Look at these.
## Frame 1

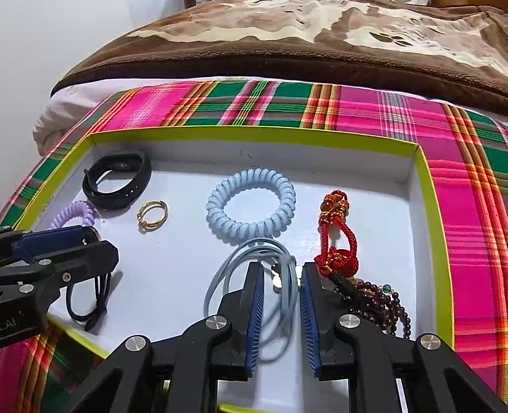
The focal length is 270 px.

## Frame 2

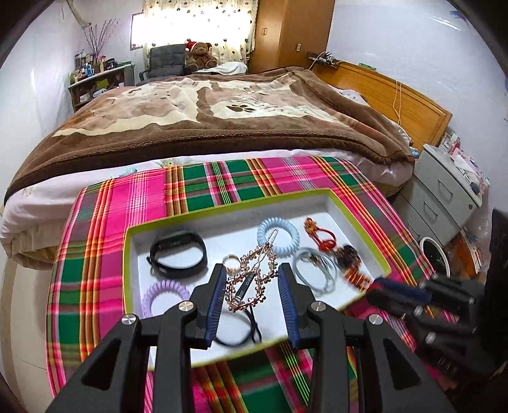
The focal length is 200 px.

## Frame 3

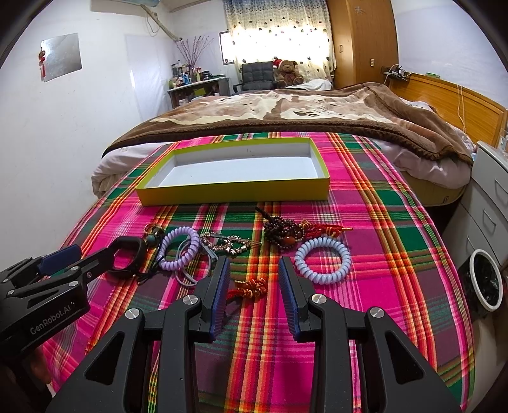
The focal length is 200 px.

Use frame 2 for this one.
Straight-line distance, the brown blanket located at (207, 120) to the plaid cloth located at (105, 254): 52.9 cm.
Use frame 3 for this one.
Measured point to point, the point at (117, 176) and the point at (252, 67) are 227.4 cm apart.
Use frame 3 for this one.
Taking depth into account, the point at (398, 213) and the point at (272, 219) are 17.0 cm apart.
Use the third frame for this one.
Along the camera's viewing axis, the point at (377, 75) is 128.1 cm out.
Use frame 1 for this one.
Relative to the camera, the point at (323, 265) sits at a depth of 12.6 cm.
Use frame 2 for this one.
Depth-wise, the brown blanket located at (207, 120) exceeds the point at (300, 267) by 35.9 cm.
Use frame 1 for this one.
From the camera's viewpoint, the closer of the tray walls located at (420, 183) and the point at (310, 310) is the point at (310, 310).
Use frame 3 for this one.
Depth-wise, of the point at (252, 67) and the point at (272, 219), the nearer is the point at (272, 219).
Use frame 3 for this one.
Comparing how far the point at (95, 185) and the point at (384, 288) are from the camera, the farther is the point at (95, 185).
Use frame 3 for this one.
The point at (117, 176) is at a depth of 66.3 cm.
